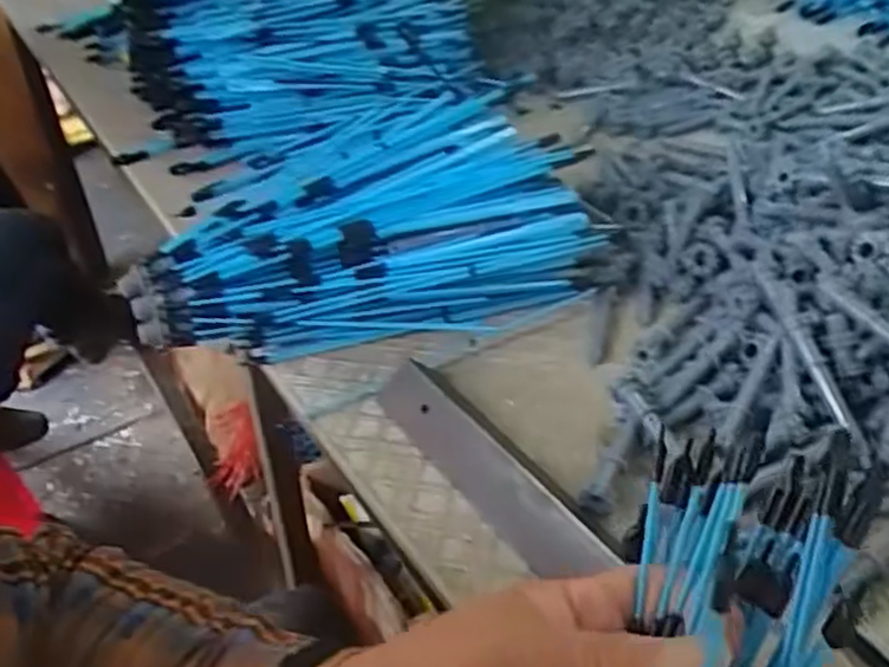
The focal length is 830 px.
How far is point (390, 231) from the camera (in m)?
0.55
